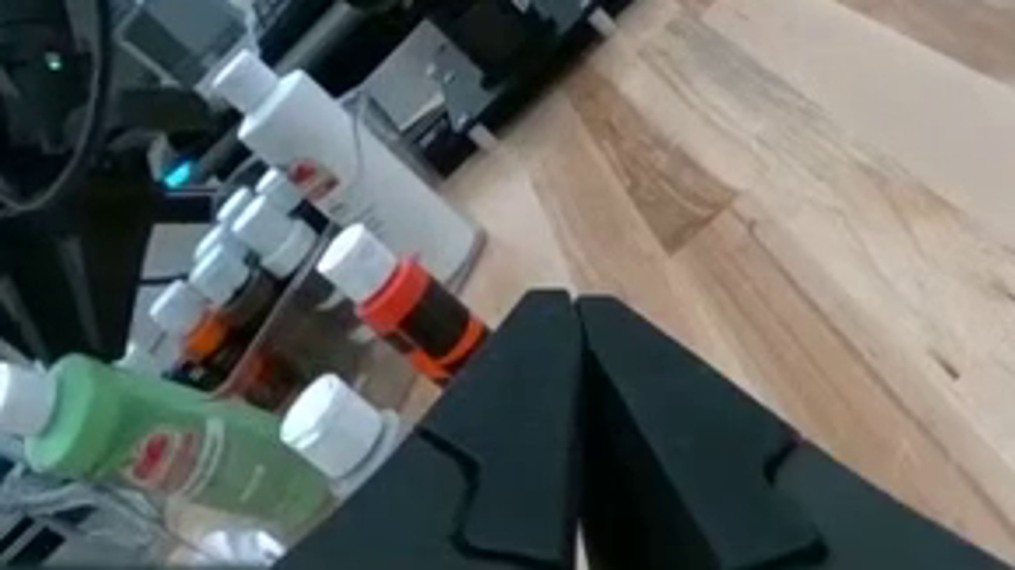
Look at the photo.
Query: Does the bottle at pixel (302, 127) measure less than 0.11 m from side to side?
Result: yes
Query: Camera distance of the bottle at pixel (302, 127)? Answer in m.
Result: In this image, the depth of the bottle at pixel (302, 127) is roughly 0.60 m.
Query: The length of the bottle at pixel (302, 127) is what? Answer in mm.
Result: In the real world, the longest dimension of the bottle at pixel (302, 127) is about 170 mm.
